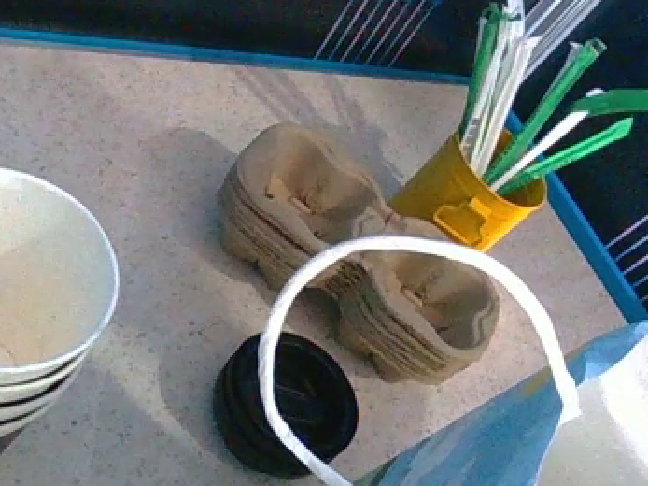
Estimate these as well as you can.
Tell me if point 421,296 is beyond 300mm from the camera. yes
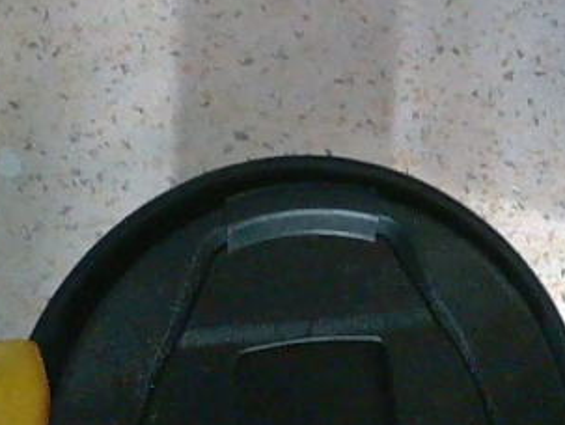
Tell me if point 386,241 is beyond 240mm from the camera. no
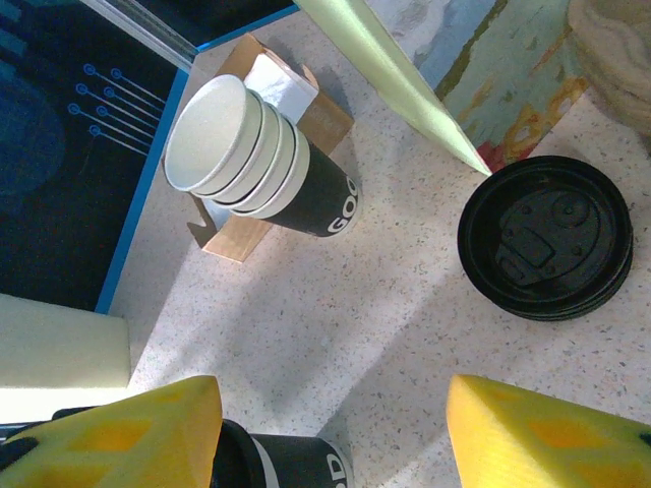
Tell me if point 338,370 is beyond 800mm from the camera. no
